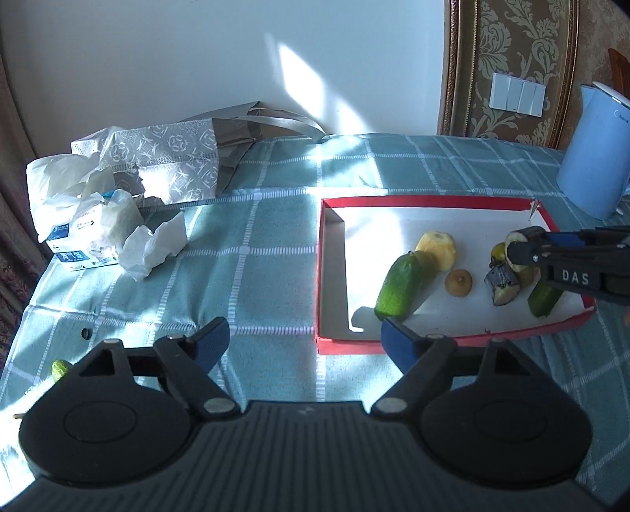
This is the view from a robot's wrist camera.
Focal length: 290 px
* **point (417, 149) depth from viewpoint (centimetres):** 48
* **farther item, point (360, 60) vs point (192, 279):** point (360, 60)
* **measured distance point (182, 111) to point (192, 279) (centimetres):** 55
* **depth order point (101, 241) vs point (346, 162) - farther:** point (346, 162)
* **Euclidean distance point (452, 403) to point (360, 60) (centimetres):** 69
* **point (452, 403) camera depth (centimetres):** 6
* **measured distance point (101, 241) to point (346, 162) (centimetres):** 39
